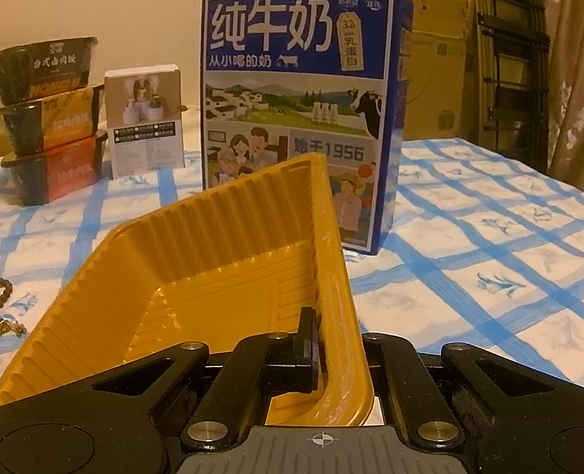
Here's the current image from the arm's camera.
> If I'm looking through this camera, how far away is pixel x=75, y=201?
0.532 metres.
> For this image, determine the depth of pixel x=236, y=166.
0.442 metres.
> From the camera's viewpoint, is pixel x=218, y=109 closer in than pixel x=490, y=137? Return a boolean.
True
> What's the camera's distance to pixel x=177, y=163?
0.661 metres.
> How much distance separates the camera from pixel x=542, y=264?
0.388 metres.
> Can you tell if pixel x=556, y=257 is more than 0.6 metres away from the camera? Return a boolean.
False
